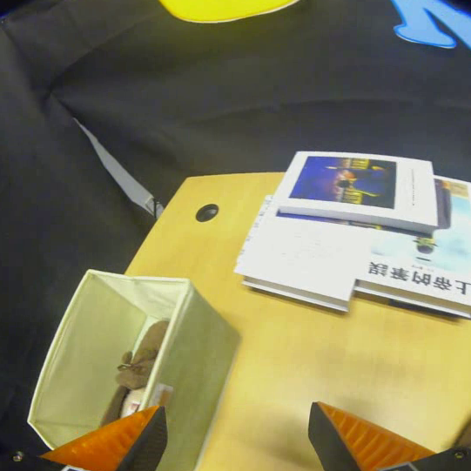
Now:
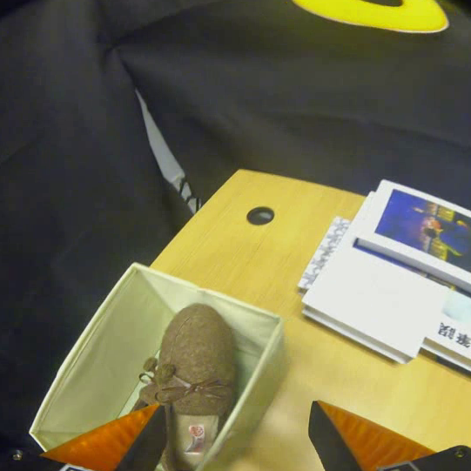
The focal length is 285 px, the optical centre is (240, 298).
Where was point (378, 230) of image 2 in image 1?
[292, 194]
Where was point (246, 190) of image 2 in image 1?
[194, 193]
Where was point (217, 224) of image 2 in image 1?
[172, 229]
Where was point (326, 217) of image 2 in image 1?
[261, 198]
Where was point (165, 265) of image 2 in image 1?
[134, 273]
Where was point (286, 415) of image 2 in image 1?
[249, 382]
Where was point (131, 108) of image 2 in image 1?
[83, 144]
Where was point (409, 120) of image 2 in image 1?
[307, 91]
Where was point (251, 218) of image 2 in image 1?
[199, 216]
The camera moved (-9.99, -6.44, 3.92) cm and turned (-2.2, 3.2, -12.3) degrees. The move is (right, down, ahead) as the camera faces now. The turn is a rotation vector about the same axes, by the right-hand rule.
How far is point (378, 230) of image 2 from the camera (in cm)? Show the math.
Match in image 1: (292, 194)
Lens distortion: too large to triangulate
Depth by eye ≈ 36.2 cm
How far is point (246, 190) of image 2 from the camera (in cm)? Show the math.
Match in image 1: (194, 193)
Lens distortion: too large to triangulate
Depth by eye ≈ 63.0 cm
